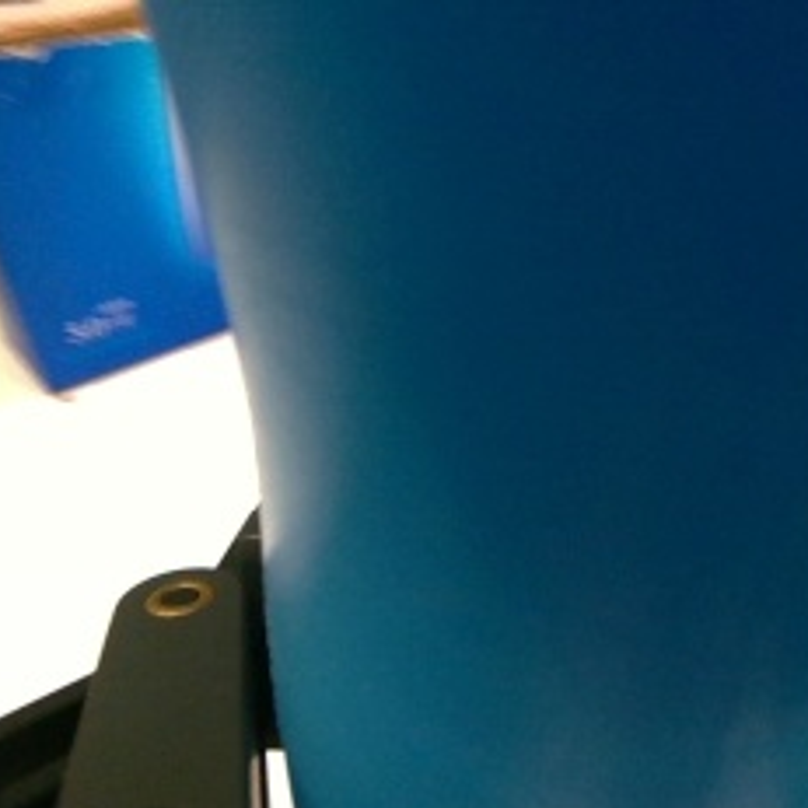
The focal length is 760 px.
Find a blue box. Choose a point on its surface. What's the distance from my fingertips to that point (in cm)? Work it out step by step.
Where the fingertips would meet: pixel (541, 463), depth ~ 11.2 cm
Blue box: pixel (47, 127), depth ~ 34.8 cm
Forward = object depth - fingertip depth = 34.8 - 11.2 = 23.6 cm
Right of the fingertips ~ -20.9 cm
Down from the fingertips ~ -14.1 cm
Straight-line distance = sqrt(forward**2 + right**2 + down**2) = sqrt(23.6**2 + (-20.9)**2 + (-14.1)**2) = 34.5 cm
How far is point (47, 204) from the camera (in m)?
0.36
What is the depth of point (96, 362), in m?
0.41
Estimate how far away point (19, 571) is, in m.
0.30
